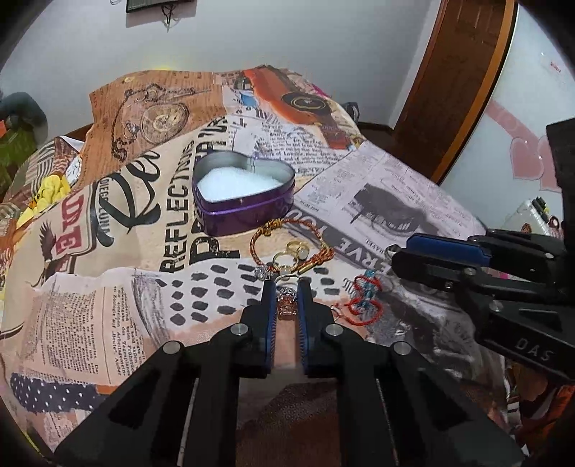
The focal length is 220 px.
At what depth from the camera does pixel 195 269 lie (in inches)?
5.86

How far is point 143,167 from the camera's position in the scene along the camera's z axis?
246 mm

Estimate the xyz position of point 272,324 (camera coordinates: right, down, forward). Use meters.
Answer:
(-0.006, 0.037, 0.084)

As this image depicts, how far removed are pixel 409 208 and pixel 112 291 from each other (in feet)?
1.023

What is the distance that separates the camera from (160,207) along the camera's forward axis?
0.643 ft

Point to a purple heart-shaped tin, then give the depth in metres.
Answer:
[248,210], 0.173 metres

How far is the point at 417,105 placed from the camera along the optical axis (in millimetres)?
1529

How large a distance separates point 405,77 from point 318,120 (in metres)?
1.791

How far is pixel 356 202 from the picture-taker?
0.236 metres

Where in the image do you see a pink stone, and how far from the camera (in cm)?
(286, 304), 13.0 cm

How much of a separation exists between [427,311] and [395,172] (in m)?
0.231

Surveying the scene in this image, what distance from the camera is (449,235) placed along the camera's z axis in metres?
0.215

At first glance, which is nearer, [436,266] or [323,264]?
[436,266]

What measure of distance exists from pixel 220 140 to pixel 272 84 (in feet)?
1.654

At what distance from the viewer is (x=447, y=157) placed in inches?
36.57

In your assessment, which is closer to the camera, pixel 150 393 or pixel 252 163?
pixel 150 393

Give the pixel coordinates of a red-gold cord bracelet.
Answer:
(284,226)

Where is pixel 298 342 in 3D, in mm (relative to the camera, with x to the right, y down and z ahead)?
(6, 64, 116)

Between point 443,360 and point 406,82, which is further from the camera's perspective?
point 406,82

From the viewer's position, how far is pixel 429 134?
59.95 inches
